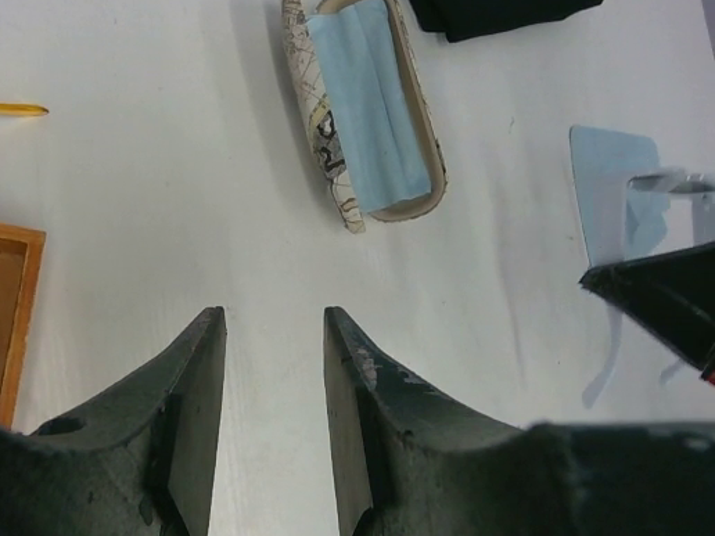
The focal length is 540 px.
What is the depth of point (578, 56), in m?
0.51
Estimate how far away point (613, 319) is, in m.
0.48
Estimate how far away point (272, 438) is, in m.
0.32
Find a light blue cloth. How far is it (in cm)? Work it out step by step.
Position in the image: (352, 39)
Opposite edges: (345, 9), (398, 201)
Size in the image = √((398 − 345)² + (201 − 9)²) = 199 px
Physical size ≈ 13.3 cm
Depth = focal length × physical size / size in the image = 540 × 13.3 / 199 = 36.1 cm
